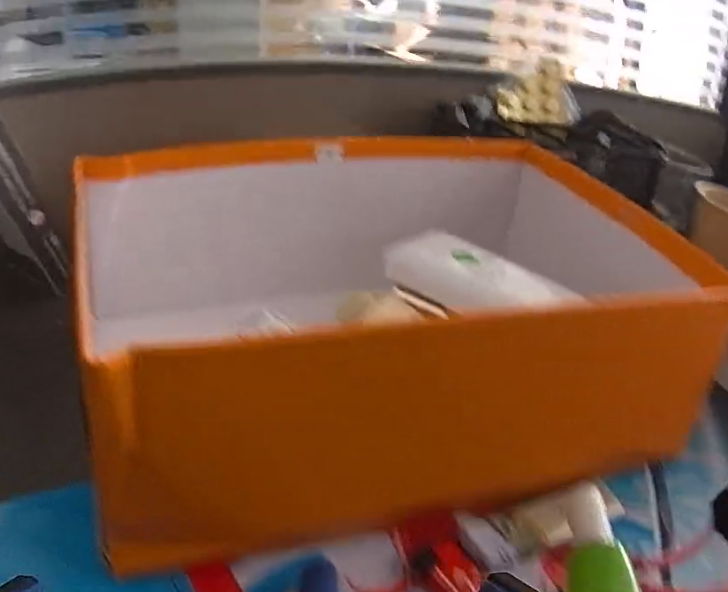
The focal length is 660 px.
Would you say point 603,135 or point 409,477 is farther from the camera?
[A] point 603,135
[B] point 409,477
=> [A] point 603,135
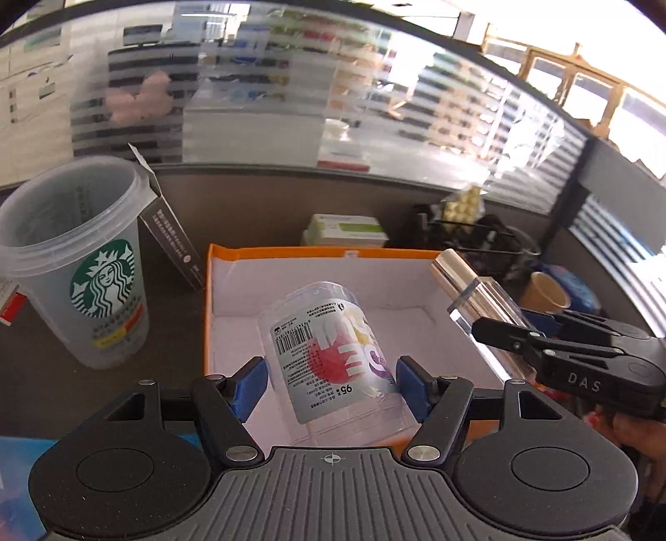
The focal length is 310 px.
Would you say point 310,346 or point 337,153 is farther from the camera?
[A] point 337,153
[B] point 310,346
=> [A] point 337,153
